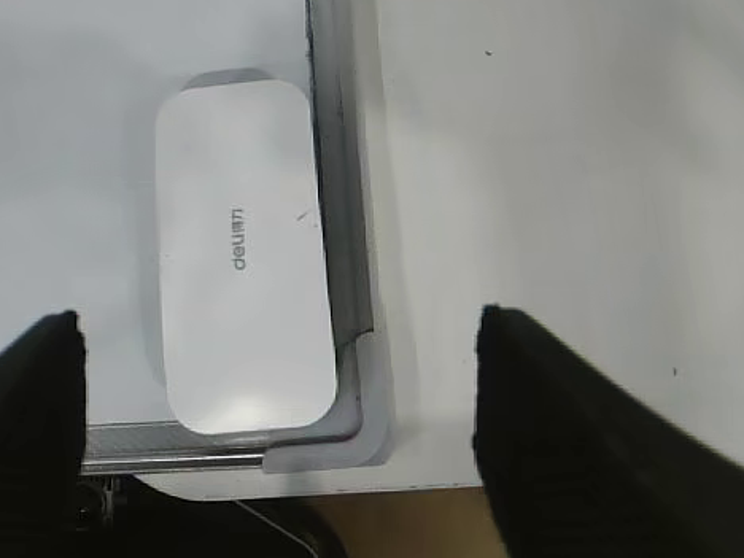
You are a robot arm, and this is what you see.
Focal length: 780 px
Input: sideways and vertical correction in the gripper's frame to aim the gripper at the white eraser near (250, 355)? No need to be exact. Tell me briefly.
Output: It's 1 centimeter left and 9 centimeters down.
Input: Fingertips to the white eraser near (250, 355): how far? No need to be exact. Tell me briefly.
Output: 15 centimeters in a straight line.
